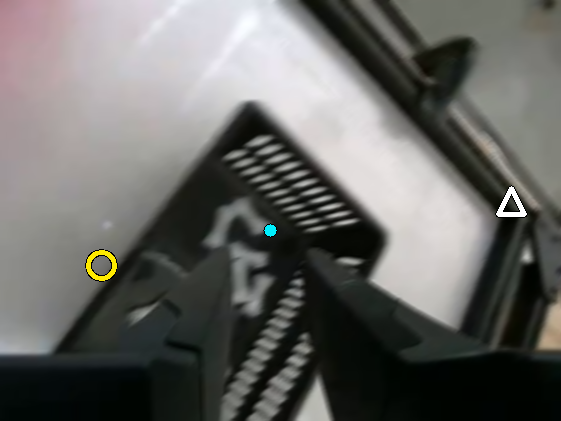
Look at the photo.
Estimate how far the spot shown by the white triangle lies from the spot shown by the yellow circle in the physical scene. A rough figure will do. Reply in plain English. As the crow flies, the spot shown by the yellow circle to the spot shown by the white triangle is 33 centimetres.
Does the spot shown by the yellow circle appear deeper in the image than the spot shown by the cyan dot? no
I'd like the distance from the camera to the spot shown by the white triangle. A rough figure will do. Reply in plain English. In this image, the depth of the spot shown by the white triangle is roughly 36 centimetres.
